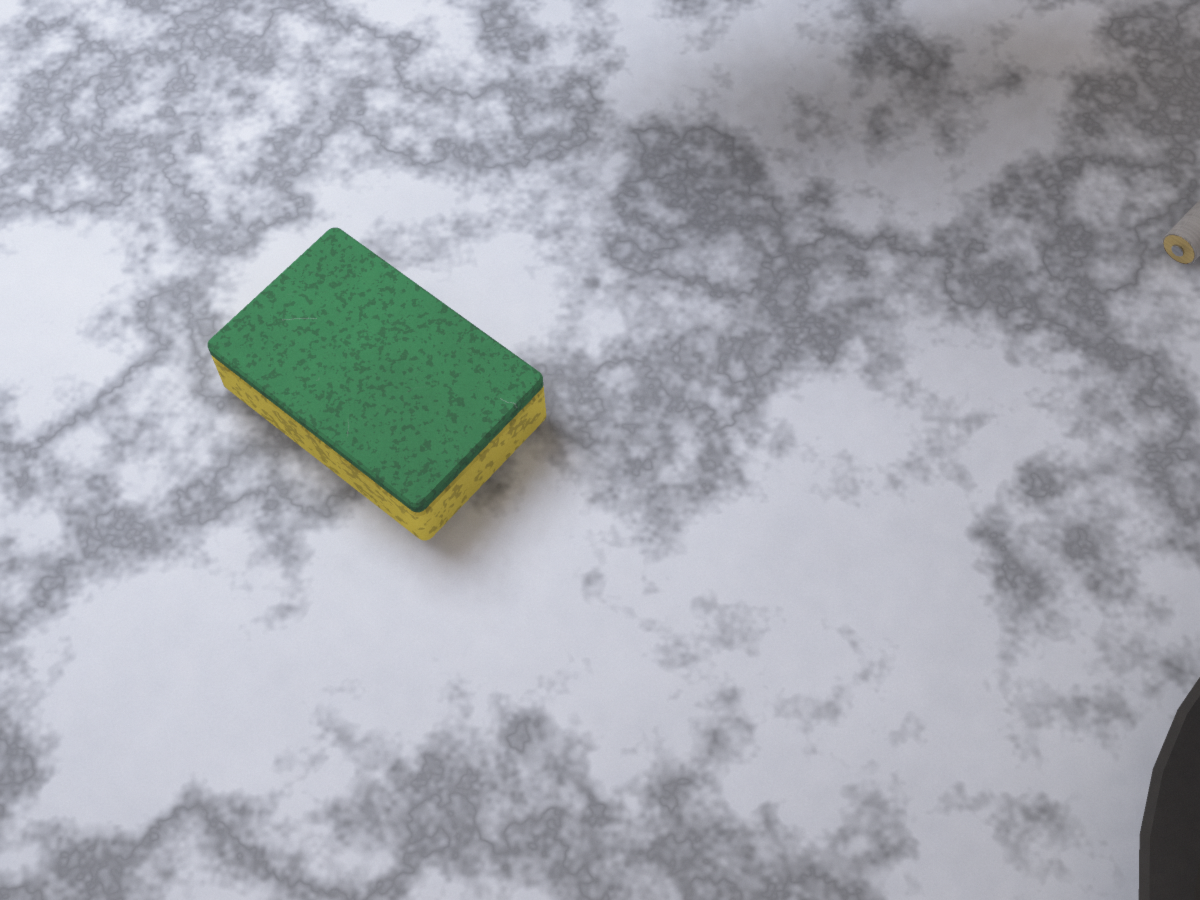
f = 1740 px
I want to know how far the sponge located at (380, 381) is from the camera. 23.6 inches.
I want to know how far the surface at (387, 289) is from the camera. 24.2 inches.
I want to know how far the surface at (194, 470) is from the camera. 24.3 inches.
I want to know how far the surface at (1144, 582) is from the camera. 23.2 inches.
I want to know how far the surface at (373, 303) is from the camera. 24.1 inches.
